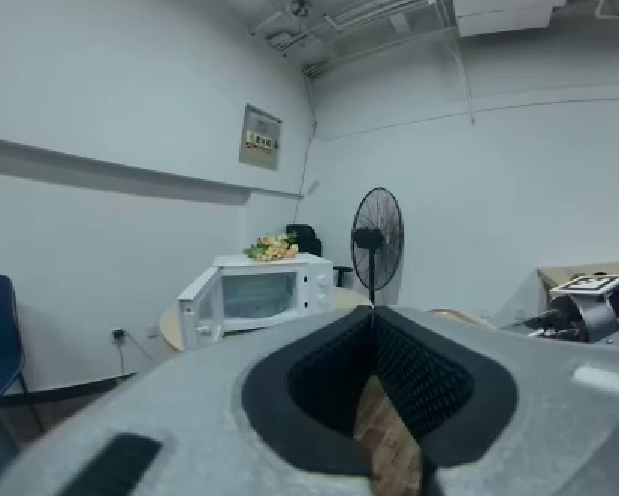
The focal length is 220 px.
1. What's the range from the camera to the spot at pixel (165,175)? Answer in a sentence.
The depth at the spot at pixel (165,175) is 1.56 meters.
2. Does the spot at pixel (479,142) lie beyond 3 meters of the camera? (Y/N)
N.
3. Range to the spot at pixel (455,69)? Answer in a sentence.
The image puts the spot at pixel (455,69) at a depth of 1.39 meters.
4. Quick one: depth of the spot at pixel (377,283)? Answer in a sentence.
From the lens, the spot at pixel (377,283) is about 1.84 meters away.
5. What's the range from the camera to the spot at pixel (382,163)? Answer in a sentence.
Judging by eye, the spot at pixel (382,163) is 2.00 meters from the camera.
6. Measured from the camera, is the spot at pixel (568,257) farther than the spot at pixel (444,88)? (Y/N)
N.
7. In the actual world, the spot at pixel (444,88) is how far from the spot at pixel (377,283)? Answer in a sentence.
Between the spot at pixel (444,88) and the spot at pixel (377,283), the distance is 1.92 meters.
